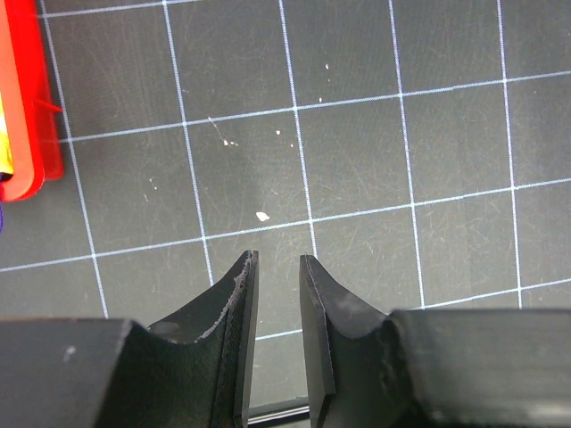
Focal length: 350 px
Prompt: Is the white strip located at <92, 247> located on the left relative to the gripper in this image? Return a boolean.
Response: true

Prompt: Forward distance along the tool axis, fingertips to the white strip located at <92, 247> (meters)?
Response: 0.106 meters

